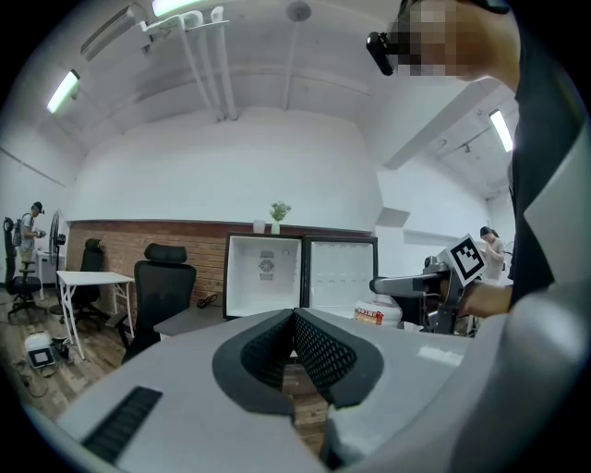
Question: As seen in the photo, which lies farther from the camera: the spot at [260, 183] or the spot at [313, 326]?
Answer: I think the spot at [260, 183].

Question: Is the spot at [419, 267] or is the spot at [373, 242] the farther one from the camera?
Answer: That's the spot at [419, 267].

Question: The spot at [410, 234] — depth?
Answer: I'd estimate 5.0 feet.

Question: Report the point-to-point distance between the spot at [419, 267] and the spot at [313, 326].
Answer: Best guess: 7.3 feet.

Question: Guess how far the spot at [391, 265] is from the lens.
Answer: Estimated at 4.3 feet.

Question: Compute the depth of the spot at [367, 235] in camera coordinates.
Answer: The depth is 4.7 feet.

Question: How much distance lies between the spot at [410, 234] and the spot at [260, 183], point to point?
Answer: 6.3 feet

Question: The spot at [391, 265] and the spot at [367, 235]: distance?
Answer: Around 1.4 feet, point to point.

